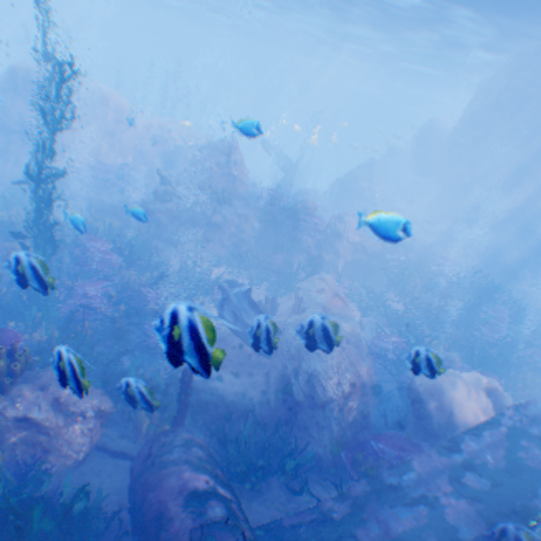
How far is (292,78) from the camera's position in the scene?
62870mm

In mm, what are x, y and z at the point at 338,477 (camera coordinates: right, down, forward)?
(1255, 3820, 9333)

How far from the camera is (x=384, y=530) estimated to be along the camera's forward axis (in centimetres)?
729

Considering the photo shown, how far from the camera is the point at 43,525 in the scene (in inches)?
249

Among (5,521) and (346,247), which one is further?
(346,247)

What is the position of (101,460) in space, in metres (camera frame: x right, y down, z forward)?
(-2.83, 3.24, 8.82)

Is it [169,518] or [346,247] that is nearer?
[169,518]

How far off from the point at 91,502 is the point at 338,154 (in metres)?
62.7

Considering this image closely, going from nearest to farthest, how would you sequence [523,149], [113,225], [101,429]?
[101,429], [113,225], [523,149]

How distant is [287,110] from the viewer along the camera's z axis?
2462 inches

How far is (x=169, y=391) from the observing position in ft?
37.7

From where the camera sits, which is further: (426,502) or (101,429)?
(101,429)

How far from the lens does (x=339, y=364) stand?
1102 centimetres

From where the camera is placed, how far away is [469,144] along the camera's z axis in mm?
31717

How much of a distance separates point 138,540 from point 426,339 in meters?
12.4

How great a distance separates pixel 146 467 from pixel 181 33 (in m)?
74.0

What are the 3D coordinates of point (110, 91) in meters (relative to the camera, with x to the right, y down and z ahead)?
(-7.82, -8.62, 27.50)

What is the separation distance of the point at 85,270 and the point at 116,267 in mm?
879

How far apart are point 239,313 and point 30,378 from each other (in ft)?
17.0

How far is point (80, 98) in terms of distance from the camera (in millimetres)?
26292

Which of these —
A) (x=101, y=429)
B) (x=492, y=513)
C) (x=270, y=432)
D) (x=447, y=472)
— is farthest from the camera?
(x=270, y=432)

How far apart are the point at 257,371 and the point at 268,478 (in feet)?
9.85

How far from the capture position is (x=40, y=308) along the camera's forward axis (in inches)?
525
